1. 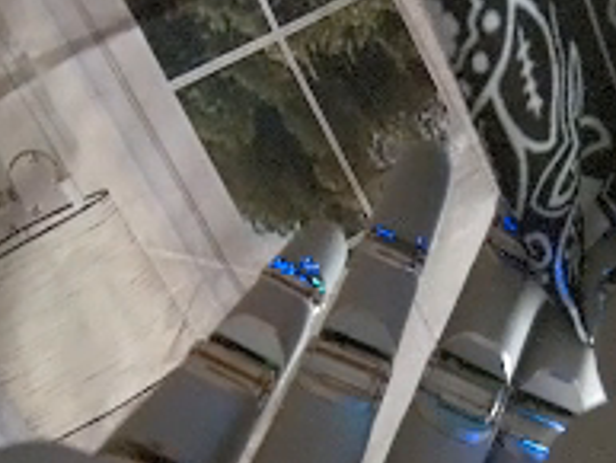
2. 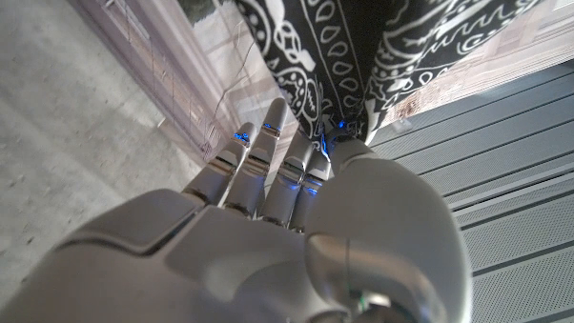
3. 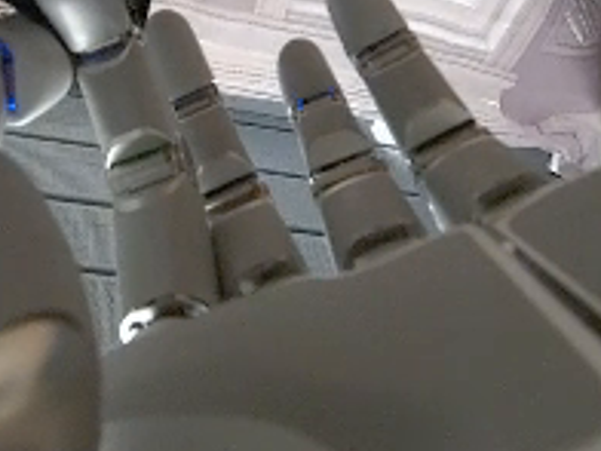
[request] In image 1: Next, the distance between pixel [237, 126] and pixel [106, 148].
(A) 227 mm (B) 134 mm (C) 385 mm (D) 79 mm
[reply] (D)
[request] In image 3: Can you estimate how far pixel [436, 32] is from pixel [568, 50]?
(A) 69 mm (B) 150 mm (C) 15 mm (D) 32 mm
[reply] (B)
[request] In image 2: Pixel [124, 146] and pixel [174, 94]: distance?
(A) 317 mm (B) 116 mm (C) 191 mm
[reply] (C)
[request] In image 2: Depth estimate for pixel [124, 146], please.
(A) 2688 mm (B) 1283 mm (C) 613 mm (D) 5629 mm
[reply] (C)
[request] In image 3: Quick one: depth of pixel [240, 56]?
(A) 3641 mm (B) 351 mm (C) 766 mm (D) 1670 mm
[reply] (C)
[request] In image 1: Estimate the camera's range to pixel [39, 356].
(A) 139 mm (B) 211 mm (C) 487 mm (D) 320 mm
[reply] (C)
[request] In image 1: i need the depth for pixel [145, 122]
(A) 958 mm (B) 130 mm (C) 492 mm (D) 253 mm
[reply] (C)
